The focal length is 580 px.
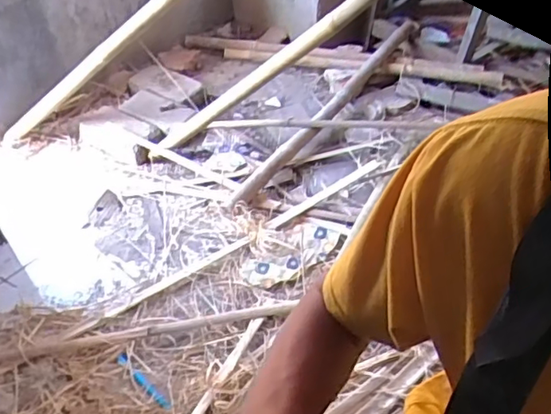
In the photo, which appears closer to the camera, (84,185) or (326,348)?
(326,348)

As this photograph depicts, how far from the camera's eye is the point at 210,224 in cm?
132.1

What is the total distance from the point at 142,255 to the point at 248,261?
0.238m

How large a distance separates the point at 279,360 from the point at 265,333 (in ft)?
2.074

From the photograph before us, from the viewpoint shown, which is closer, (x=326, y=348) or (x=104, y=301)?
(x=326, y=348)

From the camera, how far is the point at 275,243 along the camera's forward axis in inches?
49.30

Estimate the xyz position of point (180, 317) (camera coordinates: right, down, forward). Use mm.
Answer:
(-187, 217, 1149)

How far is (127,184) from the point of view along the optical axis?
142.1 centimetres

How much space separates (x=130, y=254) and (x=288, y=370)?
2.903ft

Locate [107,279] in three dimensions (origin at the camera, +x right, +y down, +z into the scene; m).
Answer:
(-0.356, 0.155, 1.241)

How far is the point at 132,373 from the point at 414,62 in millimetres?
1195

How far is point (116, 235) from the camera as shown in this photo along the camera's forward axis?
132.1cm

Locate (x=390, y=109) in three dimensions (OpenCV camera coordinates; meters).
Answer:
(0.319, -0.271, 1.621)

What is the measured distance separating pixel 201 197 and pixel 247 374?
1.618ft

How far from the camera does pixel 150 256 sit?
1276 mm

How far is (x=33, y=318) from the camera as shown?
1.162 m

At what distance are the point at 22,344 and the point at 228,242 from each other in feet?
1.475

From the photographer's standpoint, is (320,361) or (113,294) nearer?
(320,361)

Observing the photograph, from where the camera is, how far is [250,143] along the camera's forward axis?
5.046ft

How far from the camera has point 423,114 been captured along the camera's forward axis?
1.600 meters

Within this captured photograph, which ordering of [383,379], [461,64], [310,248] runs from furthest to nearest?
[461,64]
[310,248]
[383,379]

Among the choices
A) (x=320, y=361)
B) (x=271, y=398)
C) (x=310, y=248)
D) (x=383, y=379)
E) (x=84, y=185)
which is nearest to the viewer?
(x=271, y=398)

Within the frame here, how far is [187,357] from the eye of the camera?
3.514ft
